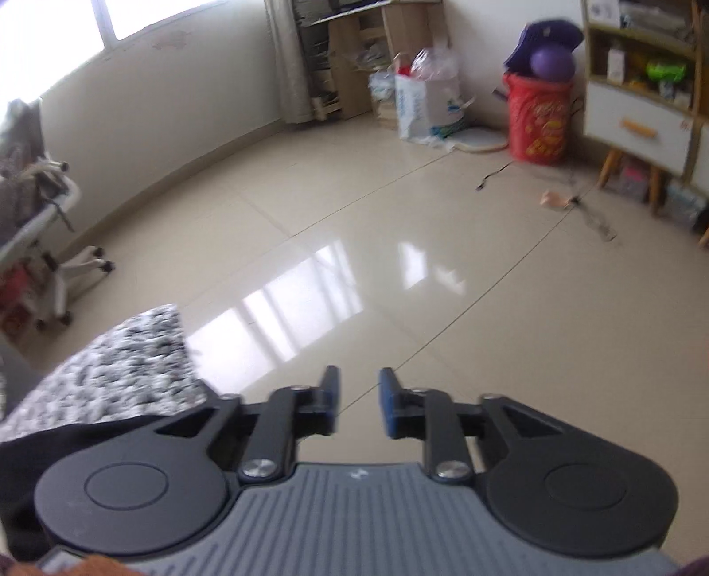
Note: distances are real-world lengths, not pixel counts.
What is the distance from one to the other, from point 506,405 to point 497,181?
119.9cm

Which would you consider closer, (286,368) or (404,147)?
(286,368)

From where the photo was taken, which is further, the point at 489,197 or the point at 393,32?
the point at 393,32

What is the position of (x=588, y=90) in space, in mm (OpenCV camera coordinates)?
(727, -640, 690)

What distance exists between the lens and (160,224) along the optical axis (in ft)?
4.785

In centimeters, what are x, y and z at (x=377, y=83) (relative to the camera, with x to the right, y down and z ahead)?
(11.3, -110.4, 147.7)

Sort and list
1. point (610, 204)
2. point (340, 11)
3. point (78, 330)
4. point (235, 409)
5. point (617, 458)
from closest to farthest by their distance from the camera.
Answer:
point (617, 458)
point (235, 409)
point (610, 204)
point (78, 330)
point (340, 11)

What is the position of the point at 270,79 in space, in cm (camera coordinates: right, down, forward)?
(-57.3, -144.4, 182.8)

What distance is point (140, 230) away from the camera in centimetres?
149.4

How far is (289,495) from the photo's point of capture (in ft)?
0.167

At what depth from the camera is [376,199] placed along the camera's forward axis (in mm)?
1145

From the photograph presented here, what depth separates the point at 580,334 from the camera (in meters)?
0.609

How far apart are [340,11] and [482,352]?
2046mm

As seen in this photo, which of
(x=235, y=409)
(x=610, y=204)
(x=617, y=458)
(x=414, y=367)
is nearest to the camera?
(x=617, y=458)

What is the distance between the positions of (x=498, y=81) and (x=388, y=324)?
1.253 metres

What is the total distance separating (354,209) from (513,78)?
80.5 cm

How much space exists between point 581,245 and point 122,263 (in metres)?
1.836

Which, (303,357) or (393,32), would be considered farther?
(393,32)

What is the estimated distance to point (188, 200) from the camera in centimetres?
157.7

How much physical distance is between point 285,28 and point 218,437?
2214 mm

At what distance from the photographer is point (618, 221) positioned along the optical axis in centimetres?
81.4

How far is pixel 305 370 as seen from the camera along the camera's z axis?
27.85 inches

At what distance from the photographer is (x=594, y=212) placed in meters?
0.865
